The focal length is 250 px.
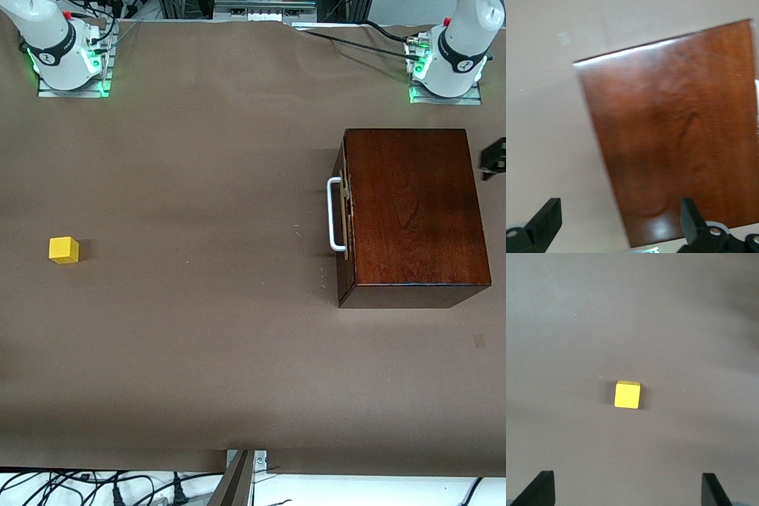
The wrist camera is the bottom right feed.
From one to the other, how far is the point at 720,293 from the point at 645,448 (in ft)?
1.271

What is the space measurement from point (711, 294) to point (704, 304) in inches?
0.99

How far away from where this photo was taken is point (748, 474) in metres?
0.588

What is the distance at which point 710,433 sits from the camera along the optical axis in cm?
57.8

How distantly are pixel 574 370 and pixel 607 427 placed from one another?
152 mm

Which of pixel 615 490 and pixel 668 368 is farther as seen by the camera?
pixel 615 490

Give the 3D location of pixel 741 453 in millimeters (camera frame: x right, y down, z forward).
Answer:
(261, 179, 581)

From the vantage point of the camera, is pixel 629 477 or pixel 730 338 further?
pixel 629 477

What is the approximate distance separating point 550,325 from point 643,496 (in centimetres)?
46.0

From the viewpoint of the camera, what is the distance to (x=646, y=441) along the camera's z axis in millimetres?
589

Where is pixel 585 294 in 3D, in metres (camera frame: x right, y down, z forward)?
(-0.100, -0.181, 0.549)

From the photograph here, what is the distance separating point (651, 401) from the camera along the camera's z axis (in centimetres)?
57.5

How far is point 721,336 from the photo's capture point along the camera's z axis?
54.5 centimetres

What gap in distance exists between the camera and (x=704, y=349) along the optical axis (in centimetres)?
55.2

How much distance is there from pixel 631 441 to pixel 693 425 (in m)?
0.153

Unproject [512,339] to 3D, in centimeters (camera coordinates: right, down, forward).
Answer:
(-26.4, -8.8, 57.2)

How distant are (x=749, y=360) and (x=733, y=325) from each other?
0.085 m

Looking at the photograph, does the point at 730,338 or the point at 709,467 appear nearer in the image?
the point at 730,338

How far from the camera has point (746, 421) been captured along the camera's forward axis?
569mm

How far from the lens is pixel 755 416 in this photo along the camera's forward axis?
566mm

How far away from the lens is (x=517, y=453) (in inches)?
24.07
